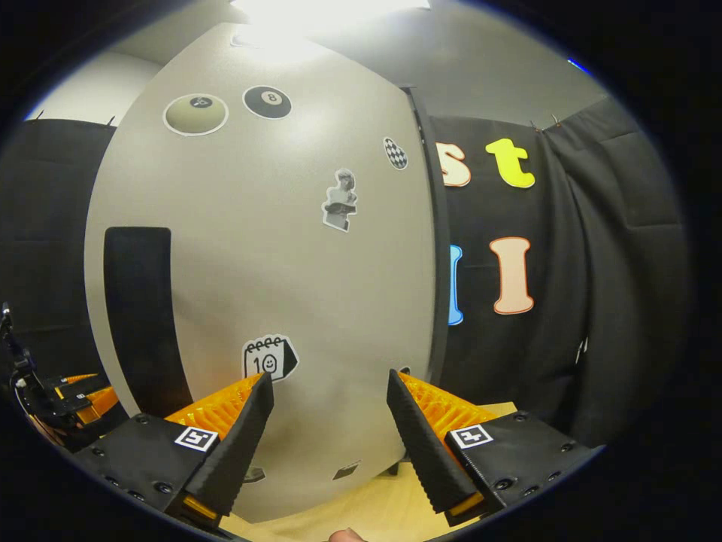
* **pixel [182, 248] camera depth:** 3.9 inches.
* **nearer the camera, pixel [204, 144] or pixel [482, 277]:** Pixel [204, 144].
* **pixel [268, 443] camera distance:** 5.1 inches.
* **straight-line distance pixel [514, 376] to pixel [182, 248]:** 39.3 inches.
